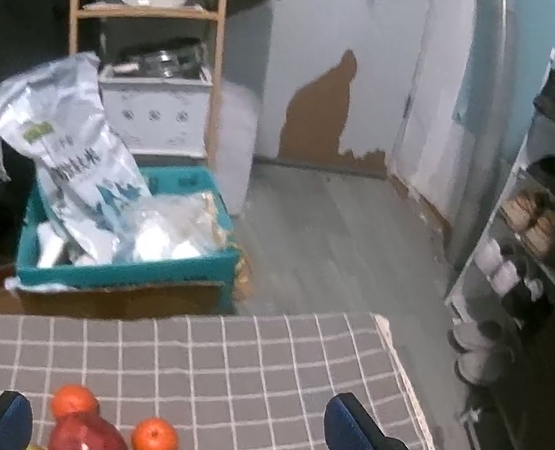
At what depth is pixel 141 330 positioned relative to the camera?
40.6 centimetres

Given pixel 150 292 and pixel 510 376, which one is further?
pixel 510 376

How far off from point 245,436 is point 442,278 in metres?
1.186

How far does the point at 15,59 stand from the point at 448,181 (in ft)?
5.315

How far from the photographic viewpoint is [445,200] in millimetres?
1654

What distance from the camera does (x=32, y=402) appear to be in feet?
1.039

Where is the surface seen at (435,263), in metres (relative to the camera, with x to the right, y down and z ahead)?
(0.612, 0.121, 1.422)

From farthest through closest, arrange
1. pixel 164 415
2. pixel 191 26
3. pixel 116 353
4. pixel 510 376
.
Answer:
1. pixel 191 26
2. pixel 510 376
3. pixel 116 353
4. pixel 164 415

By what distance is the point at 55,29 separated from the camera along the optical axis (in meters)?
0.631

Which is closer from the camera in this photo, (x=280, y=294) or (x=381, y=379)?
(x=381, y=379)

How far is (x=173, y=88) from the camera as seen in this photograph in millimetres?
711

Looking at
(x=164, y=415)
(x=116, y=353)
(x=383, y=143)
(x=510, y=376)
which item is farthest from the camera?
(x=383, y=143)

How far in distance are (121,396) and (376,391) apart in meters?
0.287

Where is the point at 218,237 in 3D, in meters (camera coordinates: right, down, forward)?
(-0.087, 0.019, 0.577)

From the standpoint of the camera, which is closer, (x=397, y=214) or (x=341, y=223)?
(x=341, y=223)

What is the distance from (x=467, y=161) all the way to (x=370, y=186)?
0.496 m

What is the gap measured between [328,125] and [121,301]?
1.388 metres

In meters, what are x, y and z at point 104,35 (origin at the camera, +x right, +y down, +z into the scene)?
(-0.408, -0.516, 0.869)

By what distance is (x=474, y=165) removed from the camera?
51.93 inches

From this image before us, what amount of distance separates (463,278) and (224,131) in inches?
34.14

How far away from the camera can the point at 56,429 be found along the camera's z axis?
0.256m

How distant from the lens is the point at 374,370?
439 mm

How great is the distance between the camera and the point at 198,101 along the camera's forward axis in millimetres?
741
